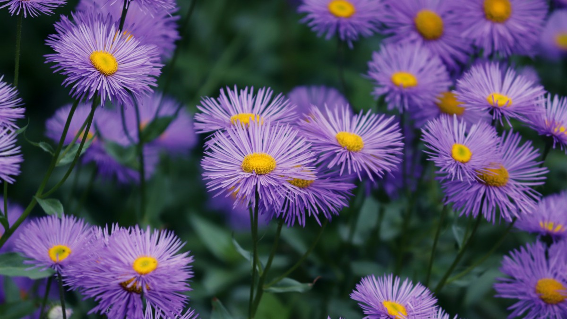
Is it the case that the flower head at (408, 75) lies farther from the camera than the green stem at (266, 268)? Answer yes or no.
Answer: yes
Give the depth of the yellow disc floret at (258, 163) relative to the camera.
Answer: roughly 38 cm
Please tell me the depth of the purple flower at (102, 59) as seen from the camera.
Answer: roughly 38 cm
